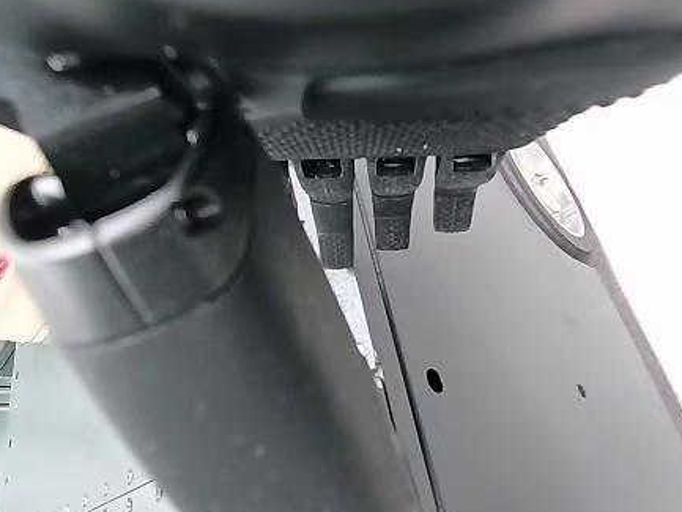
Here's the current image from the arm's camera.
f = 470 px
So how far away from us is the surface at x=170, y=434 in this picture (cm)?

6.4 cm

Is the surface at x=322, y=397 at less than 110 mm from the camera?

Yes

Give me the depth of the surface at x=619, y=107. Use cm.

57.9 cm

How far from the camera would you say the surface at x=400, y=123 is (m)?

0.069 m

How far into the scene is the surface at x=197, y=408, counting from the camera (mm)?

63 mm

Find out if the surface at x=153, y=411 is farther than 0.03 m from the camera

Yes

